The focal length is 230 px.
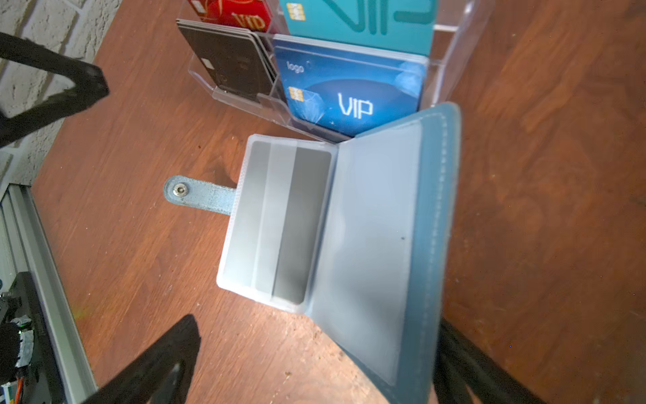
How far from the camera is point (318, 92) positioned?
13.6 cm

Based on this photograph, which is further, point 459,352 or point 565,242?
point 565,242

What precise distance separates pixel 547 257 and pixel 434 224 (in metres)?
0.07

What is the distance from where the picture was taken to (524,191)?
113mm

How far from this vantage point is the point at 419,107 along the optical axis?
107 mm

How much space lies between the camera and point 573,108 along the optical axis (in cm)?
11.1

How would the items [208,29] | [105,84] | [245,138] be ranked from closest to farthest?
[105,84], [208,29], [245,138]

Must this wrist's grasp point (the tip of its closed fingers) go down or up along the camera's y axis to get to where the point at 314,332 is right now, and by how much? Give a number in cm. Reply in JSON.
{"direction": "down", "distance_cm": 3.1}

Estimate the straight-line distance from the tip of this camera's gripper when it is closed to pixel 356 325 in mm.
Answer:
24

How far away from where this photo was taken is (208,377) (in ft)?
0.57

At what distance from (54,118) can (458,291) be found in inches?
9.69

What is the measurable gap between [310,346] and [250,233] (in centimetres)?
7.8

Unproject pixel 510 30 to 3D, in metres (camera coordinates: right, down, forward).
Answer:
(0.113, -0.088, 0.128)

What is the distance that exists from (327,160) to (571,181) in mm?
118

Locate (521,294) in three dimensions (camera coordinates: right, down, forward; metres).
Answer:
(0.100, 0.043, 0.107)

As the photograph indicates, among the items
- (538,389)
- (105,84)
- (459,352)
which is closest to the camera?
(459,352)

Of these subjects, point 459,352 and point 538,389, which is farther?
point 538,389

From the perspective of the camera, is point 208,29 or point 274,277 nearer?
point 274,277

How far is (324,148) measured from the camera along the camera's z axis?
0.14 metres

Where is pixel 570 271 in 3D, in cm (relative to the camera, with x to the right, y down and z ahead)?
(11.7, 3.2, 10.2)

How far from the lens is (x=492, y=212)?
0.12m

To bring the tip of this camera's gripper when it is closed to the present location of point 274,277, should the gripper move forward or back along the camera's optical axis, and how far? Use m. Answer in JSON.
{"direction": "forward", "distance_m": 0.040}

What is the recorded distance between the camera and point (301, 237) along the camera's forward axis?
0.439 ft

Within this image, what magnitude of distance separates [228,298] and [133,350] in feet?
0.41

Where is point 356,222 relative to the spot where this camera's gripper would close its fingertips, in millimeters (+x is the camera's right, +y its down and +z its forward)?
(24, -39, 18)

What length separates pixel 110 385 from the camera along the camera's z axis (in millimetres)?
61

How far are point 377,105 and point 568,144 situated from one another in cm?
9.3
